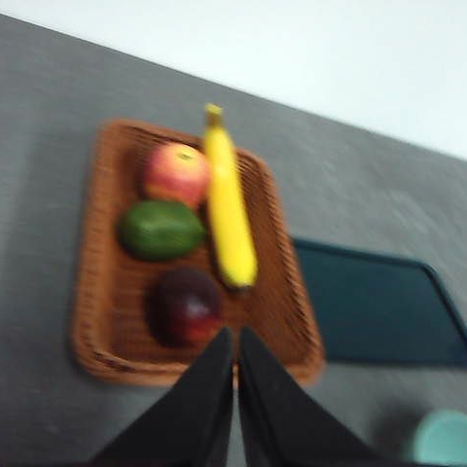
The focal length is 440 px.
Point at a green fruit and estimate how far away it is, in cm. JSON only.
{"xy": [158, 231], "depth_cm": 38.6}
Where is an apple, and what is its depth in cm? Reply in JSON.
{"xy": [175, 172], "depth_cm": 42.3}
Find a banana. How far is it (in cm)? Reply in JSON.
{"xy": [235, 257], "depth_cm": 41.6}
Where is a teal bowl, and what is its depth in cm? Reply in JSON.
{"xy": [448, 438], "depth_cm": 40.6}
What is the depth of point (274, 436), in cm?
7.3
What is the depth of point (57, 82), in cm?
57.0
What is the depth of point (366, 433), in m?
0.405
